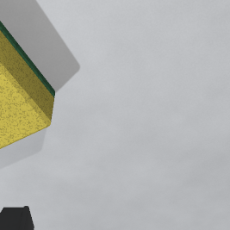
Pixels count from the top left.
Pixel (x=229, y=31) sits 18.8cm from the camera.
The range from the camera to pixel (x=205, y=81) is 20.6cm.
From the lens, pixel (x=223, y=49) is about 19.4cm away.
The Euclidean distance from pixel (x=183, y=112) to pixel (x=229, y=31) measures 5.5cm.
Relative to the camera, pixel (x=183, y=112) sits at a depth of 22.0cm.
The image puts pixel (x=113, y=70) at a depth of 19.9cm.
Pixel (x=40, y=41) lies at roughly 18.7cm from the camera.
